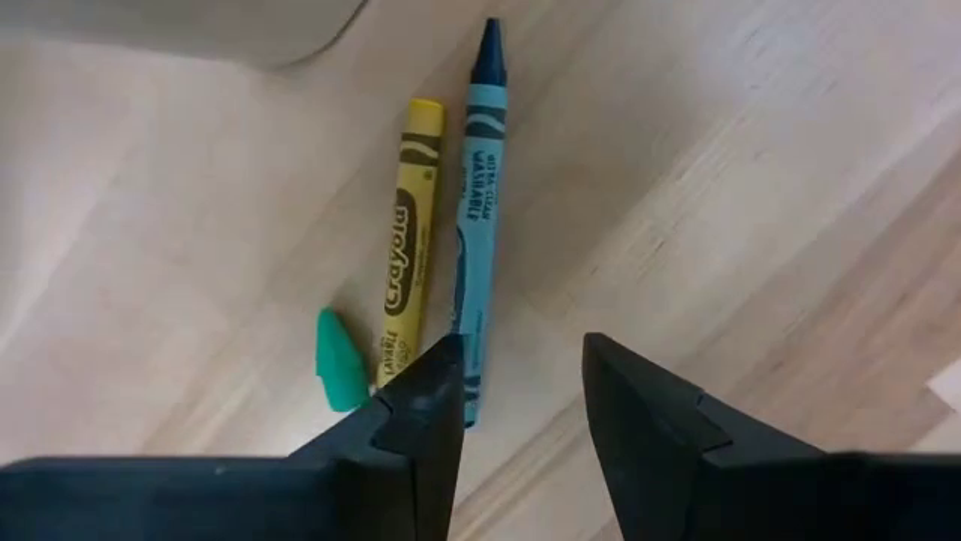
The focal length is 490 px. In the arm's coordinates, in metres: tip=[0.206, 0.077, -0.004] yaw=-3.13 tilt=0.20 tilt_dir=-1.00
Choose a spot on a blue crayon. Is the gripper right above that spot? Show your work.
Blue crayon: at (488, 75)
Where the gripper would land: (529, 346)
Offset right in the image ~ -0.009 m
Offset up in the image ~ 0.061 m
Image right, in the arm's axes = (cos(yaw), sin(yaw)) = (cos(-3.13), sin(-3.13)) = (-1.000, -0.012)
Image up, in the arm's axes = (-sin(yaw), cos(yaw)) = (0.012, -1.000)
Move = offset right * image right + offset up * image up = -0.009 * (-1.000, -0.012) + 0.061 * (0.012, -1.000) = (0.010, -0.061) m
Goal = tip + move = (0.206, 0.077) + (0.010, -0.061) = (0.216, 0.016) m
Length of the move = sqrt(0.010**2 + (-0.061)**2) = 0.062 m
Lined up (within 0.02 m)? 0.062 >= 0.02, so no
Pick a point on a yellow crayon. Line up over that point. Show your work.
Yellow crayon: at (425, 113)
Where the gripper would land: (529, 346)
Offset right in the image ~ -0.022 m
Offset up in the image ~ 0.053 m
Image right, in the arm's axes = (cos(yaw), sin(yaw)) = (cos(-3.13), sin(-3.13)) = (-1.000, -0.012)
Image up, in the arm's axes = (-sin(yaw), cos(yaw)) = (0.012, -1.000)
Move = offset right * image right + offset up * image up = -0.022 * (-1.000, -0.012) + 0.053 * (0.012, -1.000) = (0.023, -0.053) m
Goal = tip + move = (0.206, 0.077) + (0.023, -0.053) = (0.229, 0.024) m
Length of the move = sqrt(0.023**2 + (-0.053)**2) = 0.058 m
Lined up before the move (within 0.02 m)? 0.058 >= 0.02, so no
